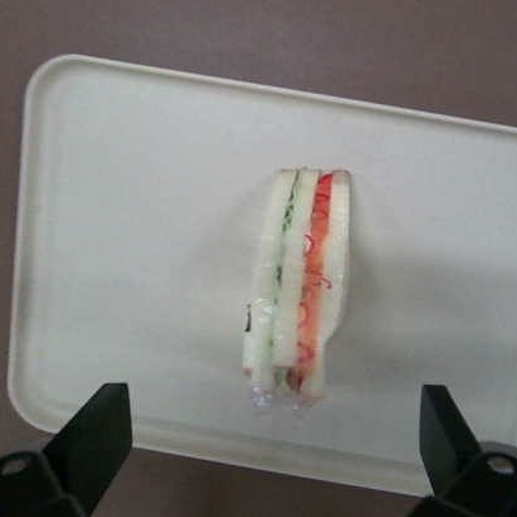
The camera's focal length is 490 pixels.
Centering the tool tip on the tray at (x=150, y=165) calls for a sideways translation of 10 cm to the left.
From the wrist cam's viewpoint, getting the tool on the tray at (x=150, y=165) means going up.
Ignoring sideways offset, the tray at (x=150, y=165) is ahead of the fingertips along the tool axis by 18 cm.
